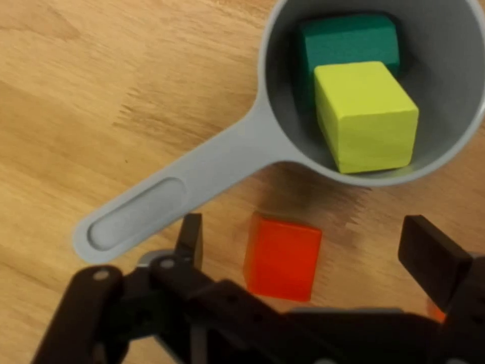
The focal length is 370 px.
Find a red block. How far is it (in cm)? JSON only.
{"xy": [284, 261], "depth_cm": 15.9}
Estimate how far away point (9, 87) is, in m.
0.19
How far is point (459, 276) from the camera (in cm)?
12.2
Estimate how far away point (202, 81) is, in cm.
18.9
